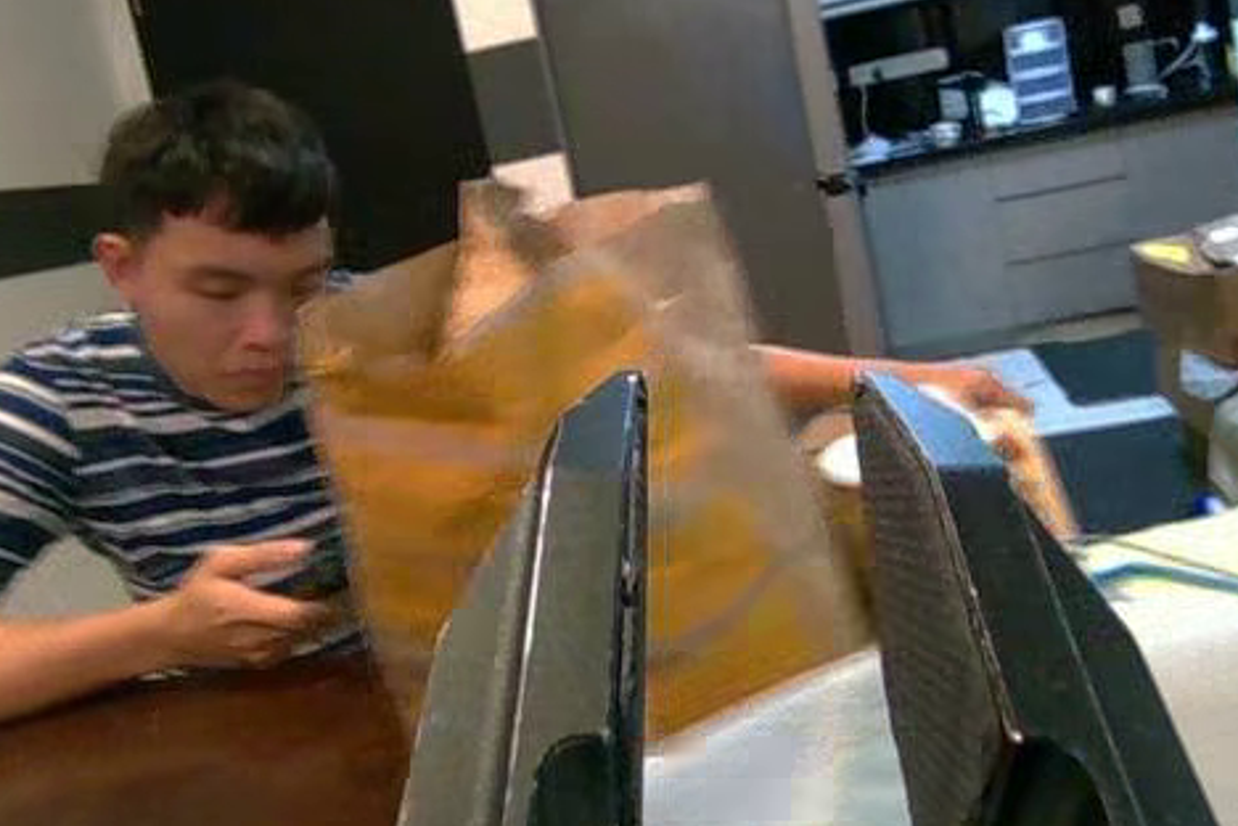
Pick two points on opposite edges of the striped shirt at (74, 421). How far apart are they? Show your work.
True size ≈ 20.4 cm
Edges: (53, 338), (110, 561)
Size in pixels = √((110 − 53)² + (561 − 338)²) = 230 px
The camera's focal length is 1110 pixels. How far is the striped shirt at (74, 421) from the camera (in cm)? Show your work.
Distance from the camera = focal length × true size ÷ size in pixels = 1110 × 20.4 ÷ 230 = 98.5 cm
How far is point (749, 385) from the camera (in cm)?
48.1
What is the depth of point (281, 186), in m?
0.851
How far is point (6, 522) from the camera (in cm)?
88.4
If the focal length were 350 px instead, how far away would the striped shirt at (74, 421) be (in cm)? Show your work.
Distance from the camera = focal length × true size ÷ size in pixels = 350 × 20.4 ÷ 230 = 31.0 cm
